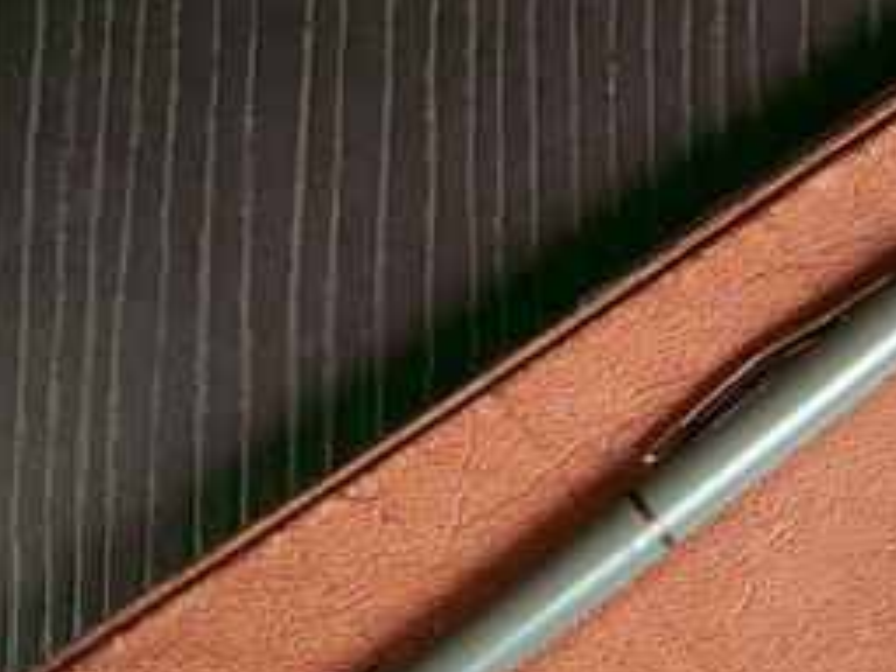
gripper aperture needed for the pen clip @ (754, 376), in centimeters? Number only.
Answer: 0.3
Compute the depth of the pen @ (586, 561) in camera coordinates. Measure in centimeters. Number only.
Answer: 28.7
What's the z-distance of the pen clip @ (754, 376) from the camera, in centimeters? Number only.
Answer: 29.3
